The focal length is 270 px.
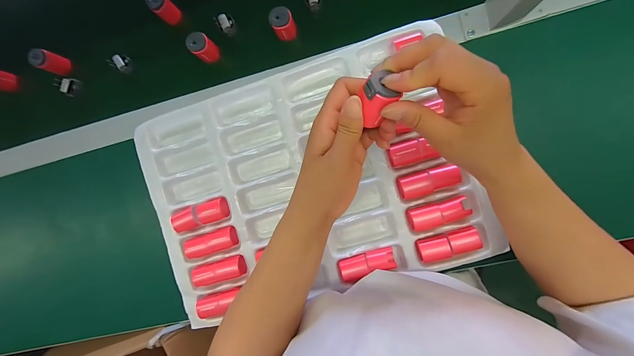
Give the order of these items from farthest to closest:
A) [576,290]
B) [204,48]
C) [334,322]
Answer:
1. [204,48]
2. [576,290]
3. [334,322]

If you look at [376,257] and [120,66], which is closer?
[376,257]

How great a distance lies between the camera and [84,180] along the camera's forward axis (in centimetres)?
46.1

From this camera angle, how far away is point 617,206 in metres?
0.505

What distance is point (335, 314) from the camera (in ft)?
0.843

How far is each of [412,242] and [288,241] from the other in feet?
0.608

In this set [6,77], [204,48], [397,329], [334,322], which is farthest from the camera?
[6,77]

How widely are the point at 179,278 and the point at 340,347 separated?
0.952 feet

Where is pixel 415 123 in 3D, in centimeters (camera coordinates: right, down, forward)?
(7.8, -4.3, 21.6)

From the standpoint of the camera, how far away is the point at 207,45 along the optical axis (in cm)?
39.2

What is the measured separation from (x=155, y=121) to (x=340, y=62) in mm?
289

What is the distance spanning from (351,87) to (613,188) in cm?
59.0

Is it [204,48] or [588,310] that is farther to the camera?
[204,48]

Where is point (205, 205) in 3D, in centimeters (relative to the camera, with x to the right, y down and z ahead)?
(-16.0, 3.9, 39.1)

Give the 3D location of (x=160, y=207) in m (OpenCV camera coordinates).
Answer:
(-0.232, 0.043, 0.405)

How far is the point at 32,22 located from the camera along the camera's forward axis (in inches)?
20.83

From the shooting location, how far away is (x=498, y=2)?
328 mm

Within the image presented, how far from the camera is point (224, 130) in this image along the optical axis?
0.393 m

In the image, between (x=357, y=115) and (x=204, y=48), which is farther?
(x=204, y=48)

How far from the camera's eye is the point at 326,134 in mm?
235

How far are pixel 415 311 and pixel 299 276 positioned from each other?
0.117 meters

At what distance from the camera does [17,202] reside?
0.467 metres

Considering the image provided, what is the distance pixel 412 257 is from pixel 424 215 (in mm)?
59
